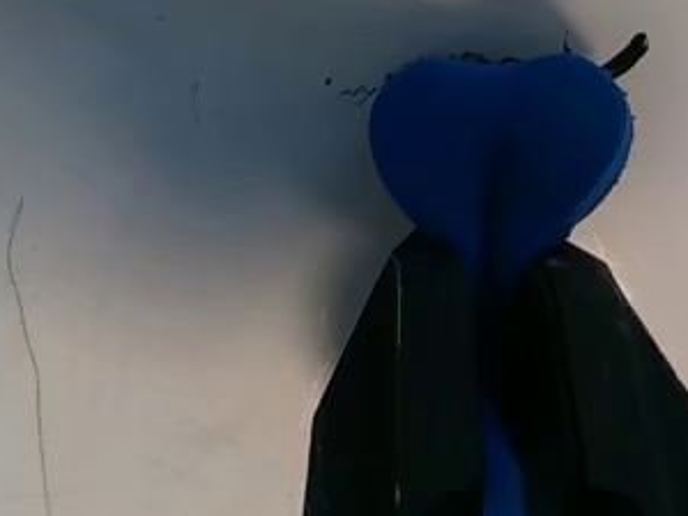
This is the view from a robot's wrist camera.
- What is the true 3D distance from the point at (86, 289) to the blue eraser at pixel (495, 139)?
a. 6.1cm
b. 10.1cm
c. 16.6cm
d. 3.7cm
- a.
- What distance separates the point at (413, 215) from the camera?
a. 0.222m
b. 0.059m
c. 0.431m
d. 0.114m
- d.
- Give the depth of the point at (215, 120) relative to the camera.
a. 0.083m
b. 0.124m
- b.
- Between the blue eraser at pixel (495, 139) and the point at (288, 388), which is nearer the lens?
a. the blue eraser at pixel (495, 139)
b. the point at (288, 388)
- a.
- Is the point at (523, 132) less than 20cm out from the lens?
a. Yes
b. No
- a.
